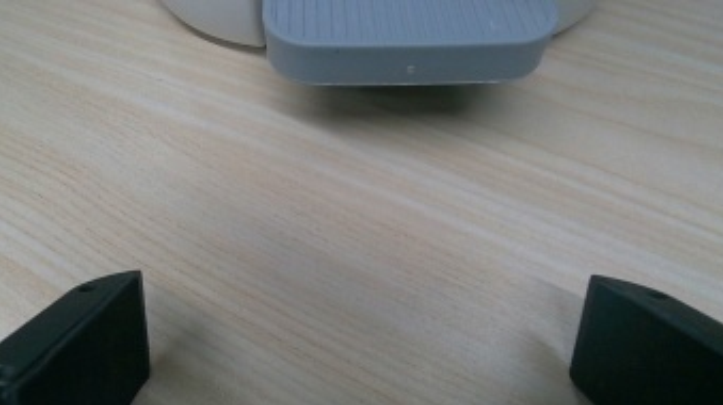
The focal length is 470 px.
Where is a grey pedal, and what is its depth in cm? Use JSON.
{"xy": [406, 35], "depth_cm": 10.0}
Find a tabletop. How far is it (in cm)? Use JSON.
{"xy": [310, 265], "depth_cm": 11.1}
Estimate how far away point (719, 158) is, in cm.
12.6
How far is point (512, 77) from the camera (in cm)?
10.6
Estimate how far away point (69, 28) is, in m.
0.150
